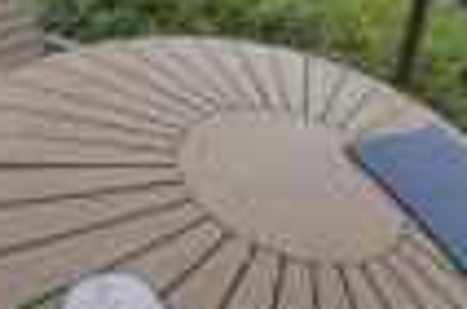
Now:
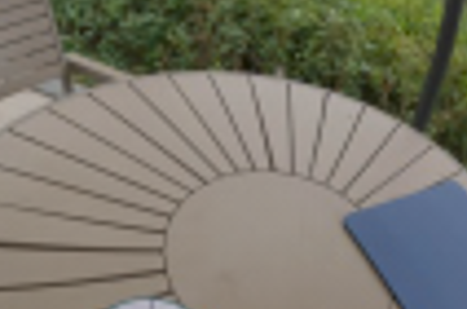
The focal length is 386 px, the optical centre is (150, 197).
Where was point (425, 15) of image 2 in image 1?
[394, 8]
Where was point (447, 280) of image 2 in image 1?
[450, 201]
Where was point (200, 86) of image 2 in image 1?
[188, 45]
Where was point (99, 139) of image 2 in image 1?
[94, 82]
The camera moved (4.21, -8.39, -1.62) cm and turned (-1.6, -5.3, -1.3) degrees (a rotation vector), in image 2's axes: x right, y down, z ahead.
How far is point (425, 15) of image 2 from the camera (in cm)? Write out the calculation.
Match in image 1: (394, 8)
Lens distortion: too large to triangulate
Depth by eye ~ 140.6 cm
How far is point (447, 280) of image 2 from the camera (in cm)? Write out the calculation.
Match in image 1: (450, 201)
Lens distortion: too large to triangulate
Depth by eye ~ 30.8 cm
